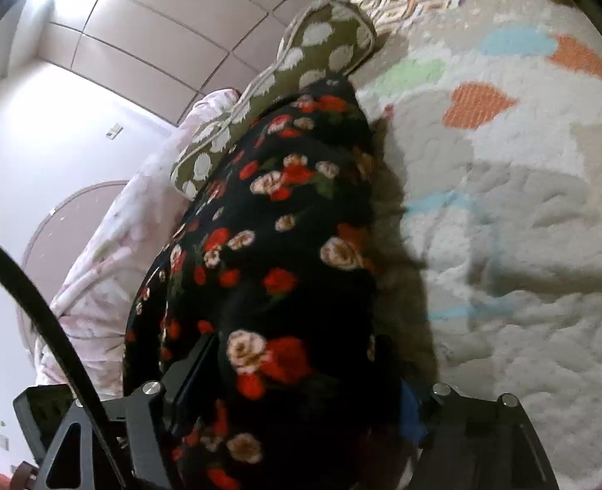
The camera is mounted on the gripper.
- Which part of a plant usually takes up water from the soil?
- The roots
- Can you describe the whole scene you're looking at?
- I'm looking along a pale quilted cover with colourful shapes on it, with a bundle of black fabric printed with red and cream roses lying beside it. Behind the bundle are a green fabric item with a pale leaf-like pattern and some pale pink patterned fabric. A white wall and a tiled surface are visible at the upper left, and black gripper parts show along the bottom.
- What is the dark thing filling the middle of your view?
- Black fabric with a rose print
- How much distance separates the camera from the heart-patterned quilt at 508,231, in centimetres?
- 9.4 cm
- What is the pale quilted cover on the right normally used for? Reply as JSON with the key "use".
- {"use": "covering a bed"}
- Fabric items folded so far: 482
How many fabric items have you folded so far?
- 482 items
